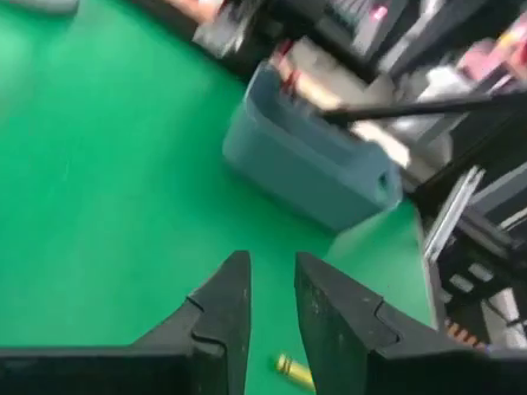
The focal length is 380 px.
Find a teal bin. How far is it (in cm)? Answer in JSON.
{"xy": [324, 169], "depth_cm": 38.2}
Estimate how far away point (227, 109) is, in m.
0.502
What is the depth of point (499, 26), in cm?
23.4
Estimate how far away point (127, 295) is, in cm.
27.5
